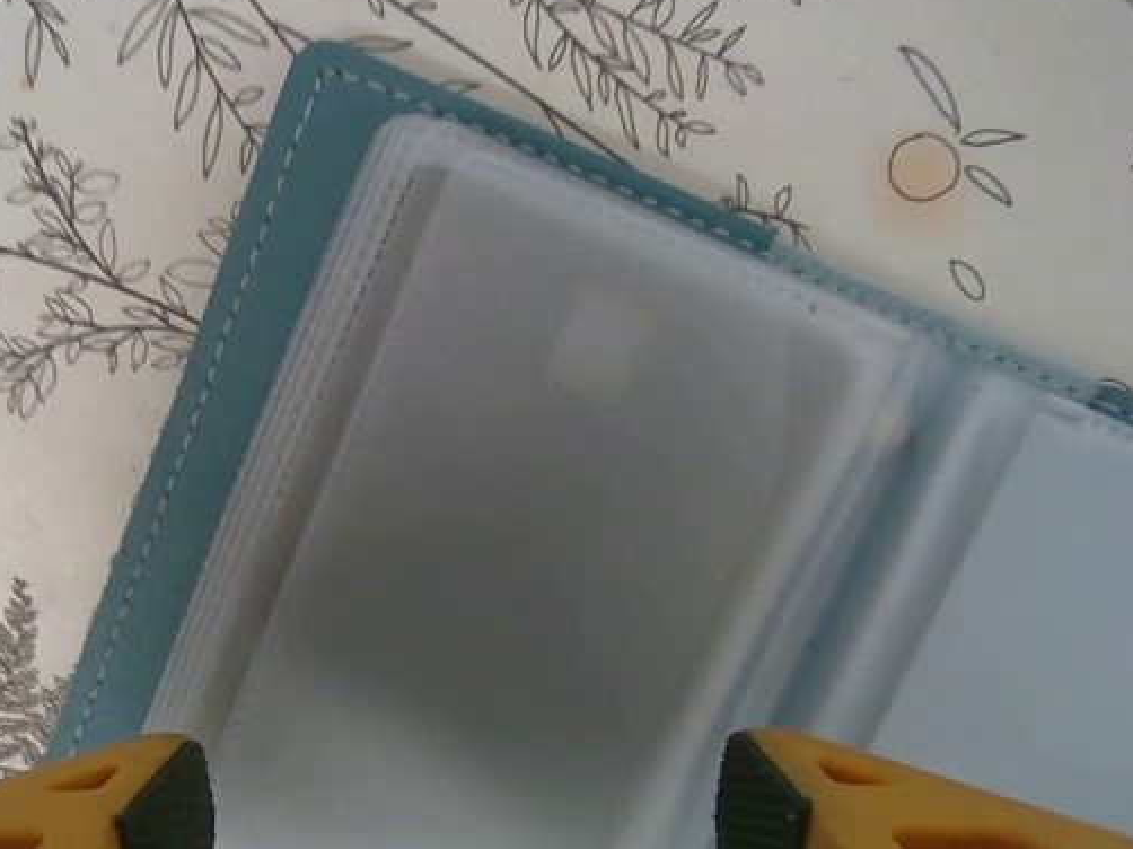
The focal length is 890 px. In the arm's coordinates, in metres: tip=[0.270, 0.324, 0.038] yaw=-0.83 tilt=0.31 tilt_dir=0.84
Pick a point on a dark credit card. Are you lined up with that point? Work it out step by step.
Dark credit card: pixel (527, 590)
Spot straight below the gripper: (470, 707)
Offset right in the picture ≈ 0.007 m
Offset up in the picture ≈ 0.015 m
Picture right, in the arm's axes = (cos(yaw), sin(yaw)) = (cos(-0.83), sin(-0.83)) = (0.675, -0.738)
Picture up, in the arm's axes = (-sin(yaw), cos(yaw)) = (0.738, 0.675)
Move = offset right × picture right + offset up × picture up = 0.007 × (0.675, -0.738) + 0.015 × (0.738, 0.675) = (0.016, 0.005) m
Target = tip + move = (0.270, 0.324) + (0.016, 0.005) = (0.286, 0.329) m
Distance to move = √(0.016² + 0.005²) = 0.017 m
Lined up (within 0.02 m)? 0.017 < 0.02, so yes
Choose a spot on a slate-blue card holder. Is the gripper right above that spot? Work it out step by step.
Slate-blue card holder: pixel (220, 432)
Spot straight below the gripper: (470, 707)
Offset right in the picture ≈ -0.030 m
Offset up in the picture ≈ 0.034 m
Picture right, in the arm's axes = (cos(yaw), sin(yaw)) = (cos(-0.83), sin(-0.83)) = (0.675, -0.738)
Picture up, in the arm's axes = (-sin(yaw), cos(yaw)) = (0.738, 0.675)
Move = offset right × picture right + offset up × picture up = -0.030 × (0.675, -0.738) + 0.034 × (0.738, 0.675) = (0.005, 0.045) m
Target = tip + move = (0.270, 0.324) + (0.005, 0.045) = (0.275, 0.369) m
Distance to move = √(0.005² + 0.045²) = 0.045 m
Lined up (within 0.02 m)? 0.045 ≥ 0.02, so no
